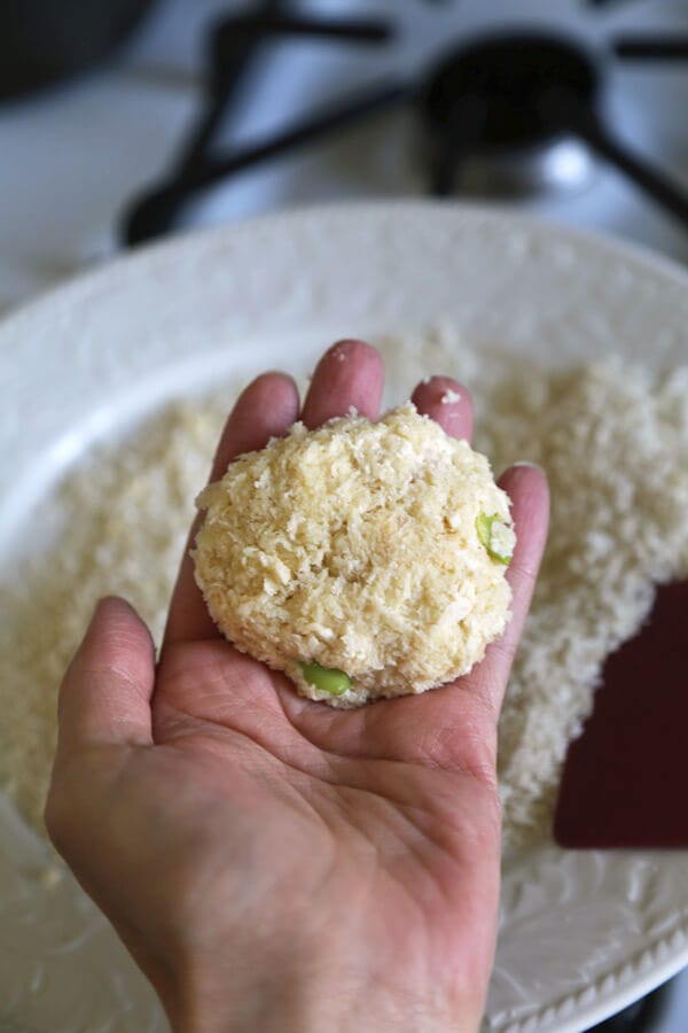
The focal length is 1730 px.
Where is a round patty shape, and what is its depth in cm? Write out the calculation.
Position in the image: (358, 557)
Edges: (193, 552), (507, 559)
Apparent size = sqrt((507 - 193)^2 + (559 - 552)^2) = 314 px
Actual size: about 8.1 cm
Distance from the camera = focal length * actual size / apparent size = 1730 * 8.1 / 314 = 44.6 cm
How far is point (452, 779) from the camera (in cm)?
43.3
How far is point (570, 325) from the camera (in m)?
0.596
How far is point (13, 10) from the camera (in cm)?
66.1
